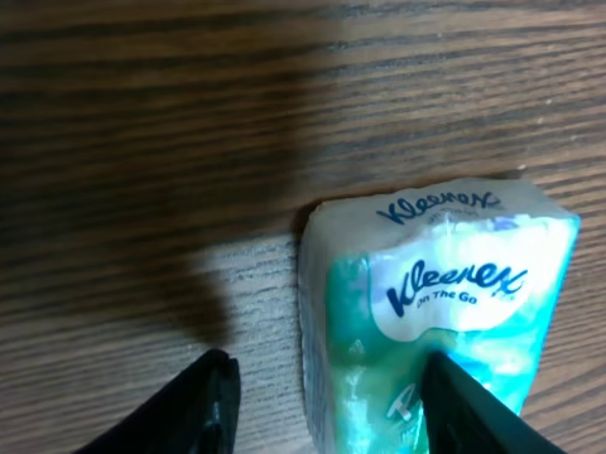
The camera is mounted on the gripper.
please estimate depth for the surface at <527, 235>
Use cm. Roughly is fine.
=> Maybe 8 cm.
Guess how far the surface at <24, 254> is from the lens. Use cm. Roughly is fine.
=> I'd estimate 8 cm.
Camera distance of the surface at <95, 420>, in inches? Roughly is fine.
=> The camera is 4 in from the surface at <95, 420>.
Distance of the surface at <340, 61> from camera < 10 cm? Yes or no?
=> Yes
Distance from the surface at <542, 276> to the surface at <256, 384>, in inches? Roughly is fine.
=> Looks like 3 in.
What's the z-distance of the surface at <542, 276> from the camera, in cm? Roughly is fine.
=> I'd estimate 8 cm.
